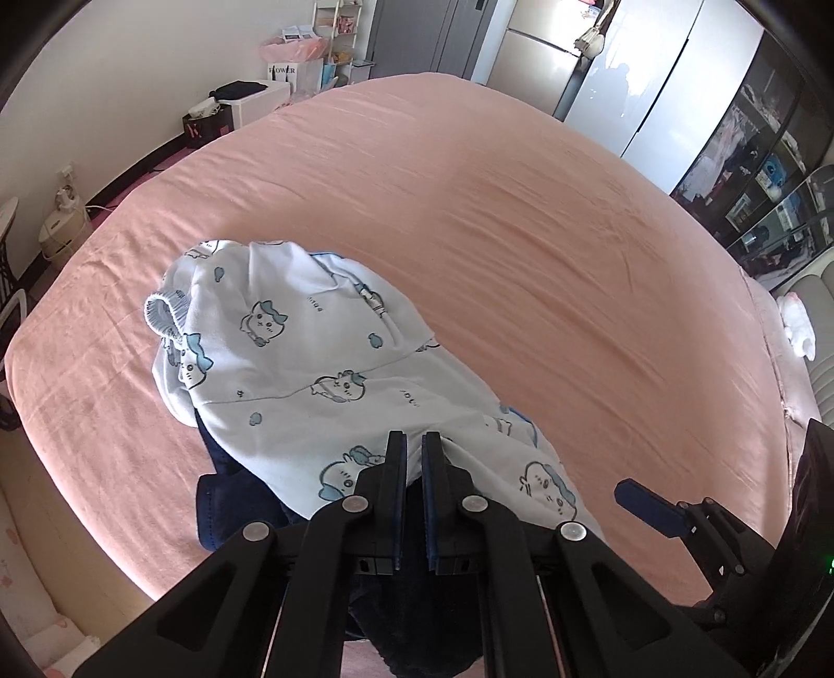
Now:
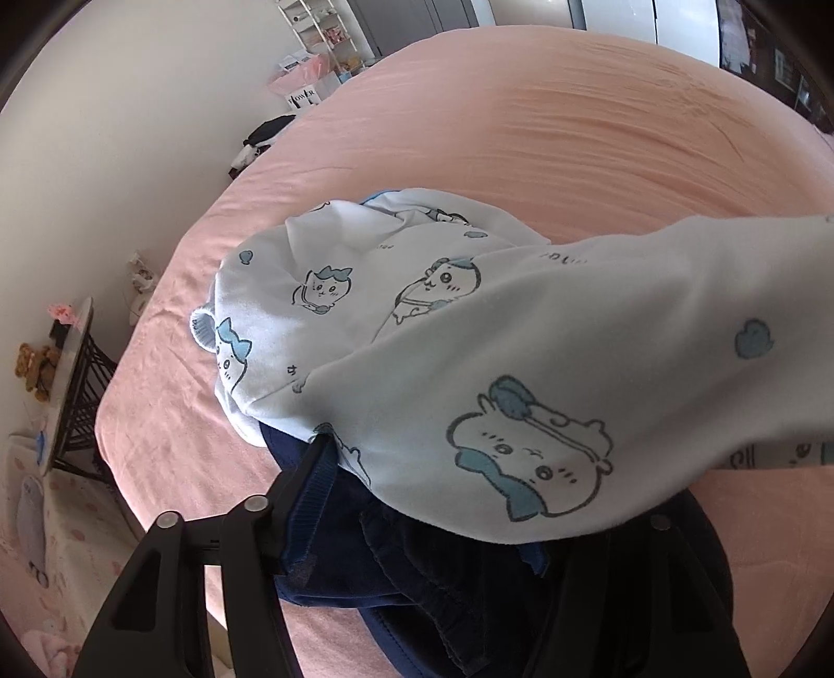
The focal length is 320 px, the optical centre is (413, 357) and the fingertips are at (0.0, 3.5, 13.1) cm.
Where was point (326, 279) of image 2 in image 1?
[266, 313]
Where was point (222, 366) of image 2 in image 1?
[185, 366]
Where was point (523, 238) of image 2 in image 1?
[414, 327]
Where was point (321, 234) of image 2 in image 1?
[273, 269]
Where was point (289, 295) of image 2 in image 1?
[239, 320]
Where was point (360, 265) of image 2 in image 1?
[294, 315]
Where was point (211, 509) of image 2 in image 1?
[133, 470]
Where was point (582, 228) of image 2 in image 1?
[461, 324]
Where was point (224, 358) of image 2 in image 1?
[188, 362]
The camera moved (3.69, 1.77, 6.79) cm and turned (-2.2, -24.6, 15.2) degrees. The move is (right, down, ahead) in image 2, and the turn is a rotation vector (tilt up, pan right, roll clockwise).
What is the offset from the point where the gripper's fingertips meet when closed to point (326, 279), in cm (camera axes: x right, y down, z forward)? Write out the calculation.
Match in image 1: (266, 313)
Lens distortion: too large to triangulate
Depth by eye ≈ 16.6 cm
Right of the camera ≈ -4.7 cm
Down from the camera ≈ -4.3 cm
Offset = (right, down, depth) - fingertips = (-4.7, -4.3, 16.6) - (0.0, 3.5, 13.1) = (-4.7, -7.8, 3.5) cm
Between the fingers? no
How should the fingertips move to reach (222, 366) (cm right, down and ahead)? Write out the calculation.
Match in image 1: (185, 366)
Lens distortion: too large to triangulate
Depth by eye ≈ 13.6 cm
Right of the camera ≈ -9.3 cm
Down from the camera ≈ 0.4 cm
Offset = (right, down, depth) - fingertips = (-9.3, 0.4, 13.6) - (0.0, 3.5, 13.1) = (-9.3, -3.1, 0.5) cm
Between the fingers? no
